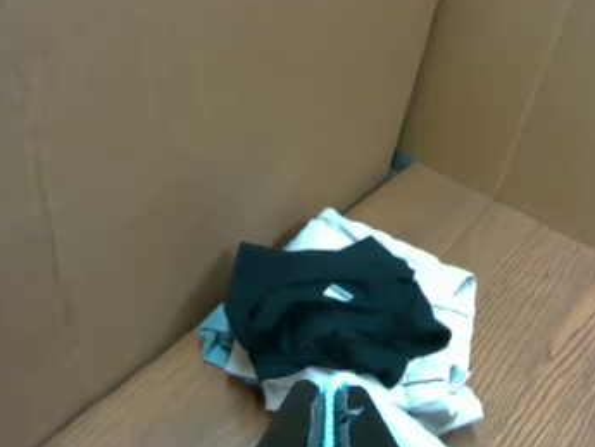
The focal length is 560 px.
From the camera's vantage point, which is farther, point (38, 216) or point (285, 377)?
point (285, 377)

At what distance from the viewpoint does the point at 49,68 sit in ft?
1.25

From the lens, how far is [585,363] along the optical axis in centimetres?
72.8

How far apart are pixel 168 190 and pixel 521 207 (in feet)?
2.12

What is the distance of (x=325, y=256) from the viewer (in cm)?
66.3

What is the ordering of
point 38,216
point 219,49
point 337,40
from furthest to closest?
point 337,40 > point 219,49 > point 38,216

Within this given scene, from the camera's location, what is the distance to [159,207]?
0.56 meters

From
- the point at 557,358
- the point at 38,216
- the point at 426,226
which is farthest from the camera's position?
the point at 426,226

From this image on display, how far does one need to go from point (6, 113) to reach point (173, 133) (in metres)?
0.16

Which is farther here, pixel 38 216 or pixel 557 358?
pixel 557 358

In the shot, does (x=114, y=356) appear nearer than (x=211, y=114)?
No

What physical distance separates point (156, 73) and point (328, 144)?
36.3cm

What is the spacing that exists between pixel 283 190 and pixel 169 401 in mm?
295

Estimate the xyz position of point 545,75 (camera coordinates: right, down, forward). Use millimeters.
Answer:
(376, -225, 821)

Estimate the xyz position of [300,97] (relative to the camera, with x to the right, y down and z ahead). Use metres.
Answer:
(0.005, -0.148, 0.657)

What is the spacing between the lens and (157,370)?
27.60 inches

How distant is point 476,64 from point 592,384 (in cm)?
50.6

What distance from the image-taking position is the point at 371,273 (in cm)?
63.8

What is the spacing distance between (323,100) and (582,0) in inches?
15.52

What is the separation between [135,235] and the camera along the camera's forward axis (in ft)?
1.82

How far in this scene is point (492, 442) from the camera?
0.64 metres

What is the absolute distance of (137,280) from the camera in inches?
23.60

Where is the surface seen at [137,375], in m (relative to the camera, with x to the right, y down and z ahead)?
(-0.194, 0.184, 0.696)
